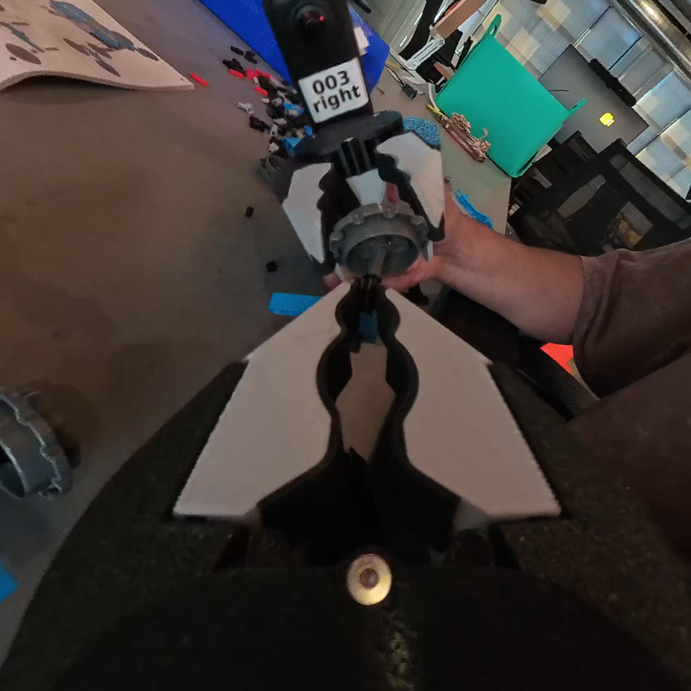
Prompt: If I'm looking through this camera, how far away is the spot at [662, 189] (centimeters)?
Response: The spot at [662, 189] is at a depth of 121.2 cm.

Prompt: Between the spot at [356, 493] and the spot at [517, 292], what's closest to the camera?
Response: Looking at the spot at [356, 493] and the spot at [517, 292], what sits nearer the lens is the spot at [356, 493].

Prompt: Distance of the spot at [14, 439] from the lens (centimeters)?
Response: Seen from the camera, the spot at [14, 439] lies at a depth of 11.8 cm.

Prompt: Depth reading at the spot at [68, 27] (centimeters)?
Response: From the lens, the spot at [68, 27] is about 30.7 cm away.

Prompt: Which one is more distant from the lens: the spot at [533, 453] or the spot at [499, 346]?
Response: In terms of distance to the camera, between the spot at [533, 453] and the spot at [499, 346] the larger belongs to the spot at [499, 346].

